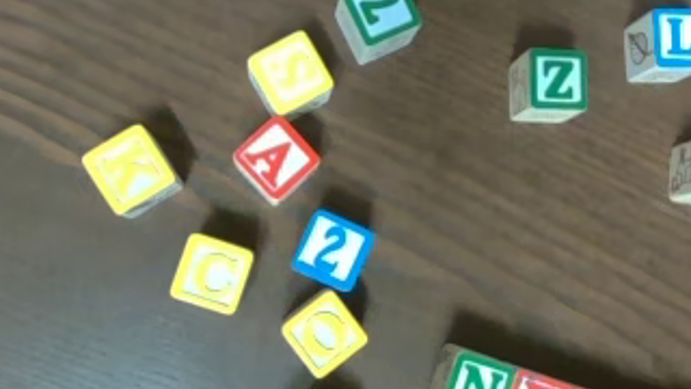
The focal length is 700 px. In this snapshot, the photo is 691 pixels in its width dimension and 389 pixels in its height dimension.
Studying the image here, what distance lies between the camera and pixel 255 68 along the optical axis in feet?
1.07

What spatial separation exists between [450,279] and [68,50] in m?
0.22

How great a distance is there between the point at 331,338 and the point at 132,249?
0.346 feet

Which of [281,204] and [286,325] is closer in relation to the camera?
[286,325]

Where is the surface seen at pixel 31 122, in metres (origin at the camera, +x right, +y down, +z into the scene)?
(-0.148, -0.034, 0.342)

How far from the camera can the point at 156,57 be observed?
1.151 ft

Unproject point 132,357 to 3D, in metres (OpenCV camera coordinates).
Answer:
(-0.101, 0.078, 0.335)

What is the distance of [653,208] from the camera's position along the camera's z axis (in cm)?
37.0

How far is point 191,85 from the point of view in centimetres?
35.1

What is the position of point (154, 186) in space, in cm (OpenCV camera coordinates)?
(-8.3, -0.3, 31.4)

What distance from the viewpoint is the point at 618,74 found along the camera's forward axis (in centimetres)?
37.5

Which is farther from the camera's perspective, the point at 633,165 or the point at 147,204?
the point at 633,165

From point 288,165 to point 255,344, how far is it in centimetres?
9.0

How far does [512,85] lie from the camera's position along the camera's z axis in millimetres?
360

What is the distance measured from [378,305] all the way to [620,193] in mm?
144

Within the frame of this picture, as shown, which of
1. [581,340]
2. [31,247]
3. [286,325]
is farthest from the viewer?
[581,340]

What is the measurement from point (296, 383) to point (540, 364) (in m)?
0.13

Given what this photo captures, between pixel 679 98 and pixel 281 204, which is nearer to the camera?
pixel 281 204

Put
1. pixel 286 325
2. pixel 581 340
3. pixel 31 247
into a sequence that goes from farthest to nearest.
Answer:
pixel 581 340
pixel 31 247
pixel 286 325

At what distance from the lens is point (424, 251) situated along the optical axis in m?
0.35

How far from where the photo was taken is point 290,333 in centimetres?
31.5

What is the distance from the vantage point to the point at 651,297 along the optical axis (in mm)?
364

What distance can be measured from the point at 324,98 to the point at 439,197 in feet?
0.25
